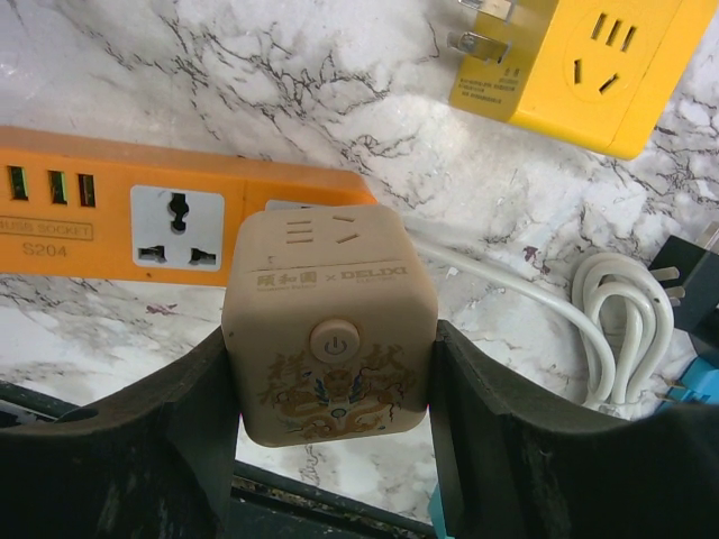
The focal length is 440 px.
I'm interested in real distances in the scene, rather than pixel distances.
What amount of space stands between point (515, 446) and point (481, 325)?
0.210m

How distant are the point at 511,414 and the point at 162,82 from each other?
18.0 cm

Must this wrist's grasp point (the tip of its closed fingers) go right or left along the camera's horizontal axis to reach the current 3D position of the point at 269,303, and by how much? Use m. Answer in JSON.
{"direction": "left", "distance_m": 0.017}

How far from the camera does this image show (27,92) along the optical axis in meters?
0.169

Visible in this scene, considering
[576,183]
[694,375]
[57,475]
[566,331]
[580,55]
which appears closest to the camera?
[57,475]

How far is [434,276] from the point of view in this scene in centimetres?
24.4

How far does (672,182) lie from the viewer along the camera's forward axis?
0.247m

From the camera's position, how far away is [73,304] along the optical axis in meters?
0.210

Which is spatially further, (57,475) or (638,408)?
(638,408)

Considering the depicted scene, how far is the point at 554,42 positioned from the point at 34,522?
0.169 meters

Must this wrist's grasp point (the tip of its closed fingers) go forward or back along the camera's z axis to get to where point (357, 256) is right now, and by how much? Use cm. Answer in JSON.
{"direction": "back", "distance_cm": 2.5}

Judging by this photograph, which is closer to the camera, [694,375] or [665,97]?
[665,97]

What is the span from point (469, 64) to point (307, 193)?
0.089m

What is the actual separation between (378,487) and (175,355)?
0.576 feet

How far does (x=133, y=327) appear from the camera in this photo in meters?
0.222

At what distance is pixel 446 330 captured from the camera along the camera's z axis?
0.129 metres

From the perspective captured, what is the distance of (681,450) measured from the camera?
0.113 feet

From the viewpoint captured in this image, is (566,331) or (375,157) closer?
(375,157)

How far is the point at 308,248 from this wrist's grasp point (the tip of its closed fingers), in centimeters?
3.5

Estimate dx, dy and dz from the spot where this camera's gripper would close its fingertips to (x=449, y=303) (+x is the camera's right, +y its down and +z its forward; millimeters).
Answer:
(56, -2, 105)

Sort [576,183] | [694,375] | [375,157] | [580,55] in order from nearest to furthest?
[580,55], [375,157], [576,183], [694,375]

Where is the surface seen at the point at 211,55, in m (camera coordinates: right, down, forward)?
(-0.061, -0.087, 0.176)

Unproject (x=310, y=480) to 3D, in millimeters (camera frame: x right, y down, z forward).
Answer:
(-35, 140, 296)

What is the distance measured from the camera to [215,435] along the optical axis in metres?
0.096

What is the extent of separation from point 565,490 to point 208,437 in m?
0.069

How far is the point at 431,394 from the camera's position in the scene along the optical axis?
12.6 cm

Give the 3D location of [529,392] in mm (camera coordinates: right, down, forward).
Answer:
(32, 23, 84)
